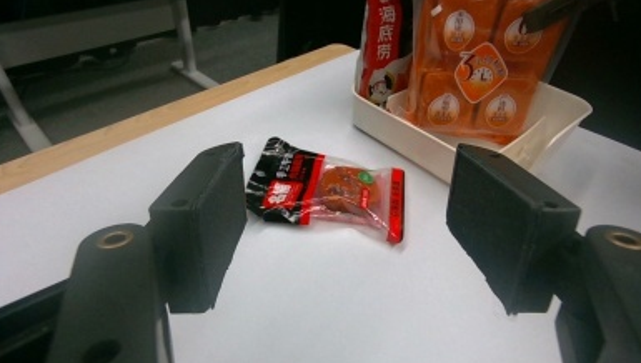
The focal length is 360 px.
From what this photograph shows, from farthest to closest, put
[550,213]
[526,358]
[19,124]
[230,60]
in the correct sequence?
[230,60], [19,124], [526,358], [550,213]

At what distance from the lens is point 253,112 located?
48.3 centimetres

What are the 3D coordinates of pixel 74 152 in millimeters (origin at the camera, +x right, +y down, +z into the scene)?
(-277, -33, 408)

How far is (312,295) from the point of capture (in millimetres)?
288

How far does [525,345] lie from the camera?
26.9 cm

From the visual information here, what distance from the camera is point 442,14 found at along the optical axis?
0.356 metres

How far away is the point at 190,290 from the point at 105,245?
0.019m

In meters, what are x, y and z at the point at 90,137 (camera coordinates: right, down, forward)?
(-0.277, -0.053, 0.438)

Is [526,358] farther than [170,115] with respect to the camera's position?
No

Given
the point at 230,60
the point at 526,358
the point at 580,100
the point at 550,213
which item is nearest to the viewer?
the point at 550,213

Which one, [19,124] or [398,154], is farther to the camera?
[19,124]

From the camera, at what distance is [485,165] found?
90mm

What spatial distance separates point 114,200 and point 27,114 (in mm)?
1501

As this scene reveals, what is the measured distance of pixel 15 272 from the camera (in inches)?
11.11

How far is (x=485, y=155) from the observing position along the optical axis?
0.315 ft

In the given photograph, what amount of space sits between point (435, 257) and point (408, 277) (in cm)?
3.7

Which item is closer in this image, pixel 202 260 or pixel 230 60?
pixel 202 260

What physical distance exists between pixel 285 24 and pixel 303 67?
1006 mm

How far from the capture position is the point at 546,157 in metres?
0.381

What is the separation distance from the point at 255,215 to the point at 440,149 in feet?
0.659

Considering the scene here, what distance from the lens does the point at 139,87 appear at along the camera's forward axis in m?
1.805

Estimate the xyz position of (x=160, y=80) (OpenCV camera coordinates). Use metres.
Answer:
(-0.820, -0.518, 1.870)

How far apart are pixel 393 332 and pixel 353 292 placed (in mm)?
43
